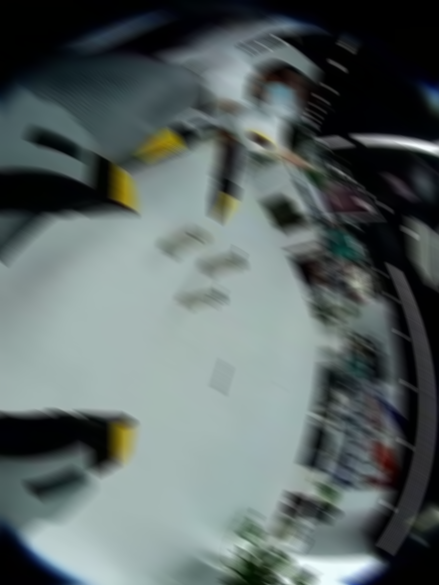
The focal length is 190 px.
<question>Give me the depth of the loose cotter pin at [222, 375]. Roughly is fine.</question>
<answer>306 millimetres.</answer>
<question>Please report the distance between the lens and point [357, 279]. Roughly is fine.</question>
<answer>4678 millimetres.</answer>
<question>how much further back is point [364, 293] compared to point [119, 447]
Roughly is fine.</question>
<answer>4488 millimetres.</answer>
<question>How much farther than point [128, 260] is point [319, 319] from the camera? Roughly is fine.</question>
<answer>3101 millimetres.</answer>
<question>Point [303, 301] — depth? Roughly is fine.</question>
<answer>777 millimetres.</answer>
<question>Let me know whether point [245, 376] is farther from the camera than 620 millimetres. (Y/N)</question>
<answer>N.</answer>
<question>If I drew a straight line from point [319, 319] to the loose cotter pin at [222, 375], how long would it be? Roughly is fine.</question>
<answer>3594 millimetres.</answer>
